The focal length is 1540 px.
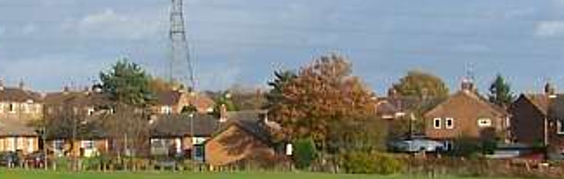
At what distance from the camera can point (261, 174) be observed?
75177mm

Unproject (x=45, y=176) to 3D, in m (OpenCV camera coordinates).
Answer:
(-10.53, 3.87, 69.00)

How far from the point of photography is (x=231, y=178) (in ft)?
223

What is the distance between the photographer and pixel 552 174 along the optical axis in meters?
76.5

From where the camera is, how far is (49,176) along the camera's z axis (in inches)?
2719

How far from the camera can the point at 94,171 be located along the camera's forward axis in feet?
259

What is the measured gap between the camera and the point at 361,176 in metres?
74.7

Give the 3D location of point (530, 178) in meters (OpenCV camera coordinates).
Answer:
(12.05, 4.30, 74.80)

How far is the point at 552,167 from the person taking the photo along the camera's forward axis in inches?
3109

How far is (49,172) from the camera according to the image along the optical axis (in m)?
73.7

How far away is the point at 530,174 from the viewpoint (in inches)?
3016
